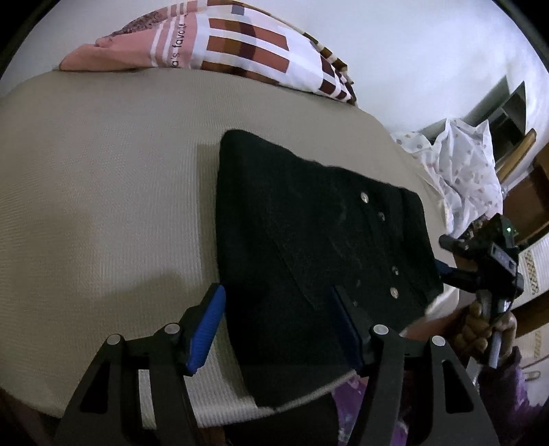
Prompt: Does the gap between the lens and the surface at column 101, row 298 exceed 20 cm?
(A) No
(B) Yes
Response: (A)

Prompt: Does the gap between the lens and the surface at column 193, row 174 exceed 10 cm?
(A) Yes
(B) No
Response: (A)

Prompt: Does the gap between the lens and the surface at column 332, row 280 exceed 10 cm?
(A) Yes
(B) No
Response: (A)

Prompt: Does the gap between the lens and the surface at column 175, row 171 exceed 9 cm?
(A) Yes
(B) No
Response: (A)

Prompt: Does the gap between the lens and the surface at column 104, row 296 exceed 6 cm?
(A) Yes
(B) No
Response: (A)

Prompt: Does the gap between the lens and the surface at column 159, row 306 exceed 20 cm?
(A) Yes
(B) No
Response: (B)

